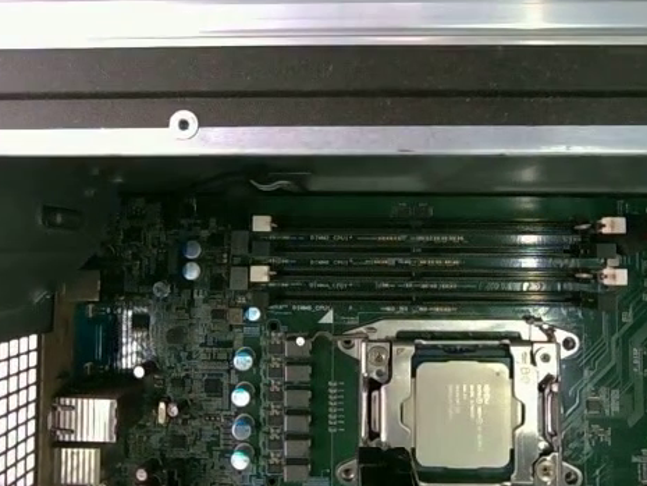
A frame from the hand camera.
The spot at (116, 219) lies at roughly 0.243 m from the camera.
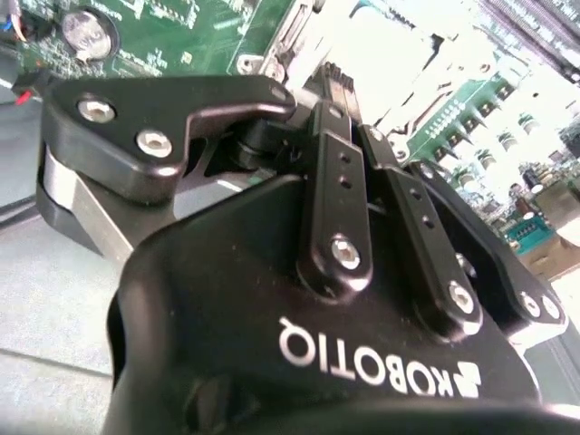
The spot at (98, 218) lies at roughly 0.071 m from the camera.
